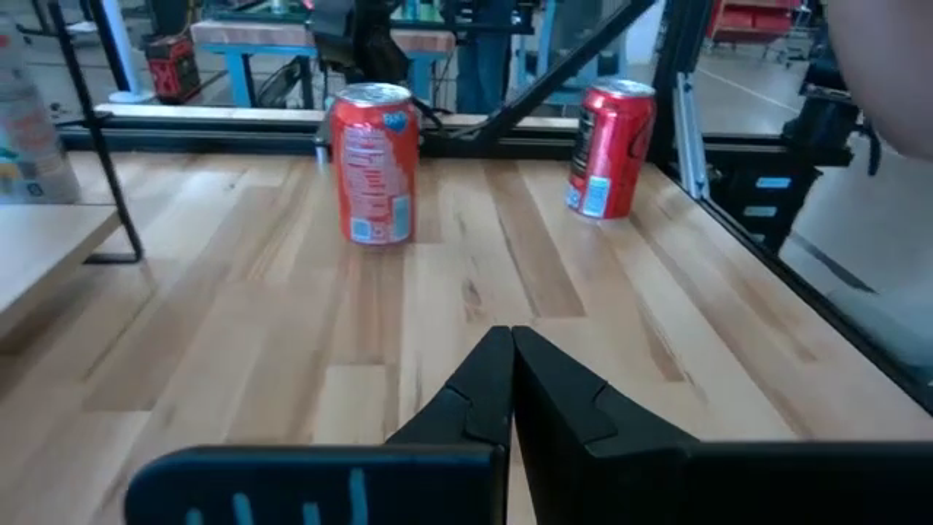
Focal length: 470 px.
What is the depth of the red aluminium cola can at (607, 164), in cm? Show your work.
Real size ≈ 12.5 cm
Edges: (597, 218), (624, 81)
Size in the image = √((624 − 597)² + (218 − 81)²) = 140 px
Depth = focal length × real size ÷ size in the image = 470 × 12.5 ÷ 140 = 42.0 cm
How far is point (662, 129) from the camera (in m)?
0.586
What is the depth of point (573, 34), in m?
2.490
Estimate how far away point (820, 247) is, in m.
2.184
